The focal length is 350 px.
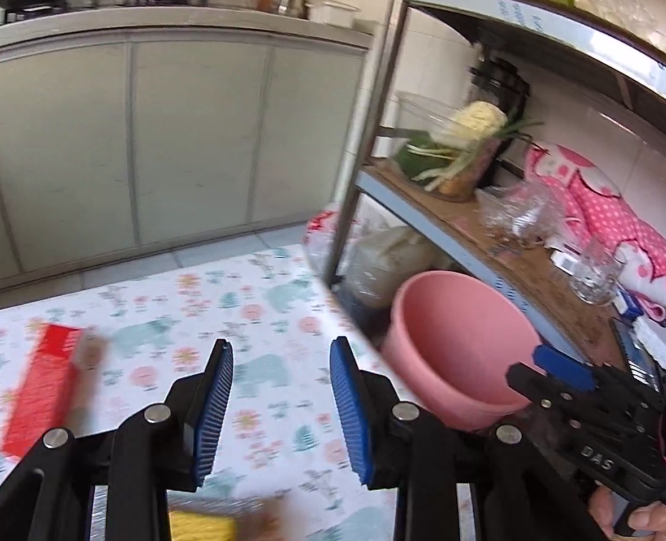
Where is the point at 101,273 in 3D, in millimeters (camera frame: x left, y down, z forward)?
(734, 13, 934)

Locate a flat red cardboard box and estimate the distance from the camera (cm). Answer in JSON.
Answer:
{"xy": [41, 389], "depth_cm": 19.2}

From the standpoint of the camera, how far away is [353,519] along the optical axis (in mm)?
218

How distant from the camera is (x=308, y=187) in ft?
4.23

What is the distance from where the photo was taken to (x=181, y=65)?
2.382 ft

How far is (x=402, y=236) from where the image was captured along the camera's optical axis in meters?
0.78

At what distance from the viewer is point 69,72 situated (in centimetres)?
54.2

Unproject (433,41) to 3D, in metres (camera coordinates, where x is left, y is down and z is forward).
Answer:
(-0.329, -0.674, 0.849)

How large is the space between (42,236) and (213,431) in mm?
1029

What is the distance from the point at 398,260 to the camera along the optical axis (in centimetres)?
72.8

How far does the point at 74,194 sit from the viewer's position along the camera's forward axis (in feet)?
2.43

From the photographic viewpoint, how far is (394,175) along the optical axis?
64.9 cm

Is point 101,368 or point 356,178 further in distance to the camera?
point 356,178

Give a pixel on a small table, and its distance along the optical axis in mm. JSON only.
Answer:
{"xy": [150, 306], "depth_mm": 319}

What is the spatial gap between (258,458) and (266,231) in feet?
3.74

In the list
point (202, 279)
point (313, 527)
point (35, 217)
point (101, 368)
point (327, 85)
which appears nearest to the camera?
point (313, 527)

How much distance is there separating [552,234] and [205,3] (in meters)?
1.14

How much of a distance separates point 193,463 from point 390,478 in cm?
4.5

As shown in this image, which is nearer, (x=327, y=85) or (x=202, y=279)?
(x=202, y=279)
